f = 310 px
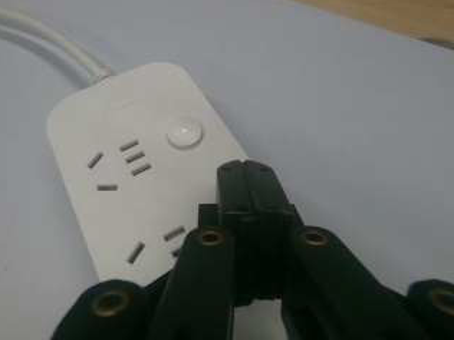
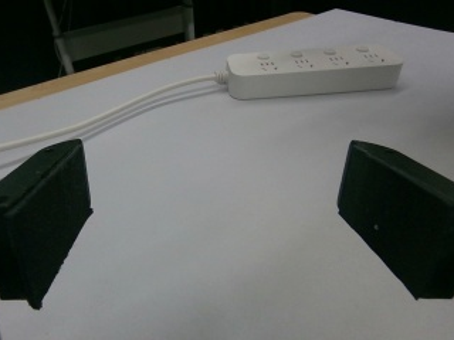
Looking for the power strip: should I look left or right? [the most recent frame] right
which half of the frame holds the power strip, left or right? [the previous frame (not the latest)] left
